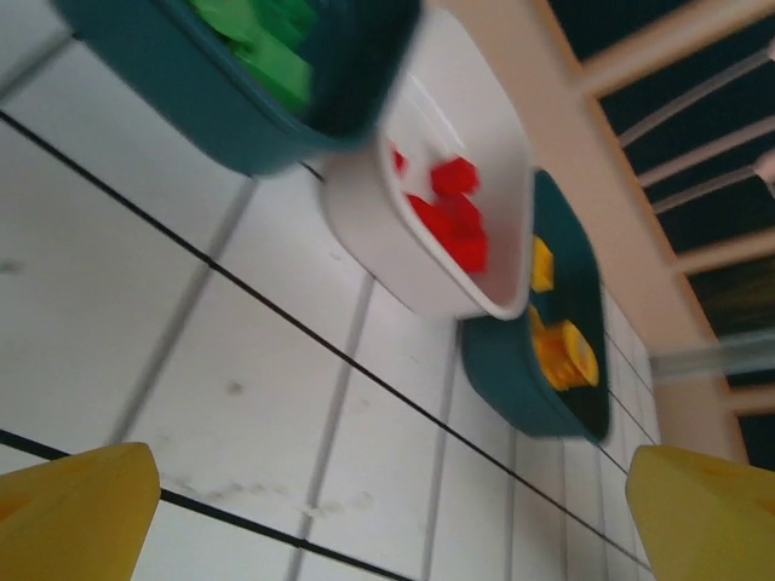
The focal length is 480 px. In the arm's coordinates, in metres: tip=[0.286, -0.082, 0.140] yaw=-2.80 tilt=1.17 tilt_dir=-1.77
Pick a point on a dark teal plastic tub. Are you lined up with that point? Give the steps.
Dark teal plastic tub: pixel (158, 45)
Going straight down, the gripper lands at: (105, 490)
Offset right in the image ≈ -0.038 m, after correcting for the viewing angle (in raw pixels, the point is right of the landing spot)
Offset up in the image ≈ 0.161 m
Image right, in the arm's axes = (cos(yaw), sin(yaw)) = (cos(-2.80), sin(-2.80)) = (-0.942, -0.335)
Image up, in the arm's axes = (-sin(yaw), cos(yaw)) = (0.335, -0.942)
Move = offset right × image right + offset up × image up = -0.038 × (-0.942, -0.335) + 0.161 × (0.335, -0.942) = (0.090, -0.139) m
Goal = tip + move = (0.286, -0.082) + (0.090, -0.139) = (0.376, -0.221) m
Distance to move = √(0.090² + (-0.139)²) = 0.166 m
Lined up (within 0.02 m)? 0.166 ≥ 0.02, so no
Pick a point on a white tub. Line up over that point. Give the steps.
White tub: pixel (451, 109)
Going straight down, the gripper lands at: (105, 490)
Offset right in the image ≈ 0.213 m
Offset up in the image ≈ 0.340 m
Image right, in the arm's axes = (cos(yaw), sin(yaw)) = (cos(-2.80), sin(-2.80)) = (-0.942, -0.335)
Image up, in the arm's axes = (-sin(yaw), cos(yaw)) = (0.335, -0.942)
Move = offset right × image right + offset up × image up = 0.213 × (-0.942, -0.335) + 0.340 × (0.335, -0.942) = (-0.087, -0.392) m
Goal = tip + move = (0.286, -0.082) + (-0.087, -0.392) = (0.199, -0.474) m
Distance to move = √((-0.087)² + (-0.392)²) = 0.402 m
Lined up already (within 0.02 m)? 0.402 ≥ 0.02, so no
